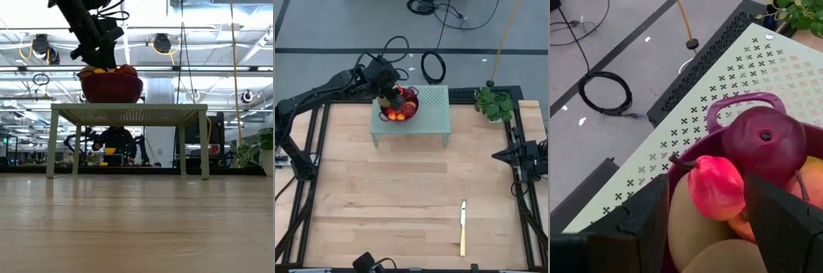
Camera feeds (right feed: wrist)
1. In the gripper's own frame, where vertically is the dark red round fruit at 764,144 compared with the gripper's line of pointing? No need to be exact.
13 mm up.
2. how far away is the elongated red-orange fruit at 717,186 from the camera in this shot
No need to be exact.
106 mm.
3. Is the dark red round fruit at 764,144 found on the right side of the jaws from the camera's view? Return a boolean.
True
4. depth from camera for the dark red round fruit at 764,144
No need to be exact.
117 mm.
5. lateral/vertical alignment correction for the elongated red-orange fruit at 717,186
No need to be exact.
5 mm right / 0 mm down.
